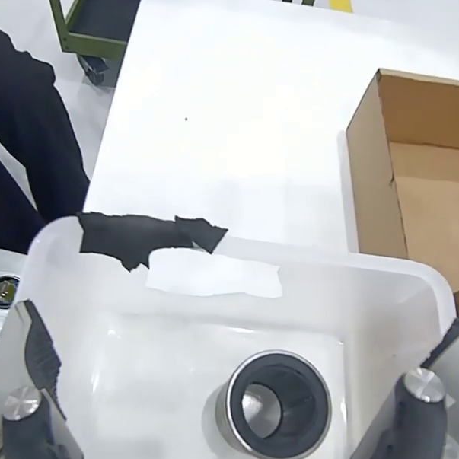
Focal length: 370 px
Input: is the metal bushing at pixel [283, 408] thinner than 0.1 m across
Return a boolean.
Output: True
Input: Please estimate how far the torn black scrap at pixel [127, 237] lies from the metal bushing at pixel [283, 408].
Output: 0.119 m.
